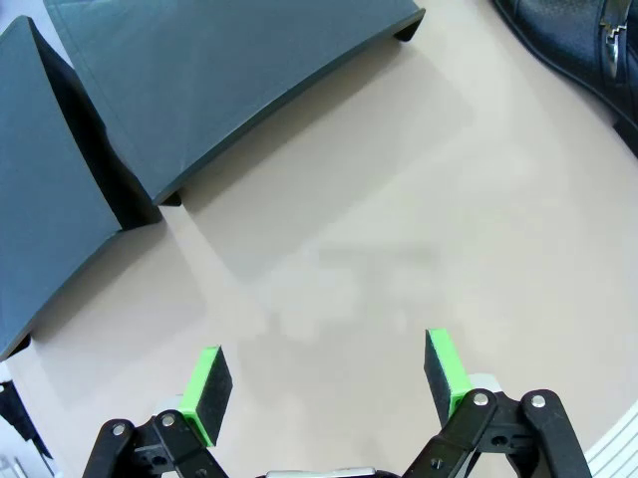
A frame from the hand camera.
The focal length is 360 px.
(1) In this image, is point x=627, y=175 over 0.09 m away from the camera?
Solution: Yes
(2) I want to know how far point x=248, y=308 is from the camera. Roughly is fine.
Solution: 0.26 m
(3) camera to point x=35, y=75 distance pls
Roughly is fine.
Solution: 0.20 m
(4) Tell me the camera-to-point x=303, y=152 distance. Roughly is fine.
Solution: 0.26 m
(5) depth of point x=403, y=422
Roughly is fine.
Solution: 0.23 m
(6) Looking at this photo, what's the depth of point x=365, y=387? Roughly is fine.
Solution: 0.24 m
